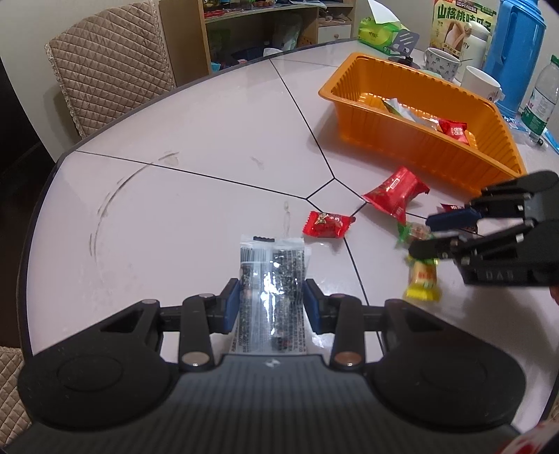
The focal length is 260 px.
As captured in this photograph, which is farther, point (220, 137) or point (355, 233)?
point (220, 137)

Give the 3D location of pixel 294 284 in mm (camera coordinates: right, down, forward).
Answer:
(13, 38, 151)

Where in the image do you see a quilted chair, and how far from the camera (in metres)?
[108, 66], 0.686 metres

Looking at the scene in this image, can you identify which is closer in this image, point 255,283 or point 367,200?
point 255,283

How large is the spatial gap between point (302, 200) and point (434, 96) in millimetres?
317

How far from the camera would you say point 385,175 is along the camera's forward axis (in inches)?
10.92

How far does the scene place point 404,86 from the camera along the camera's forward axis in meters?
0.355

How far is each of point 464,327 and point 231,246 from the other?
0.751 feet

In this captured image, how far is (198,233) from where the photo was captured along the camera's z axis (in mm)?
239

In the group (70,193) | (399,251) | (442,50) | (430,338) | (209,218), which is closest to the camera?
(430,338)

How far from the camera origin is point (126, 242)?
9.23 inches

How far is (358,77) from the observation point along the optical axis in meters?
0.367

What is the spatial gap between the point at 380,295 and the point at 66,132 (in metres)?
1.364

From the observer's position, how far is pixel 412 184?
0.224 meters

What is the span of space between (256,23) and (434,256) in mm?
1491

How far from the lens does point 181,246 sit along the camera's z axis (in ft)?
0.758

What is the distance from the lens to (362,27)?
0.569 m

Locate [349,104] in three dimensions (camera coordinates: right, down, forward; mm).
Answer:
(82, -121, 245)

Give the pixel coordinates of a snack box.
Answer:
[461, 24]

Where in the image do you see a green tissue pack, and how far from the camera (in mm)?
(378, 33), 532 mm

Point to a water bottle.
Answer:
(543, 97)

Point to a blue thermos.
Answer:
[516,52]
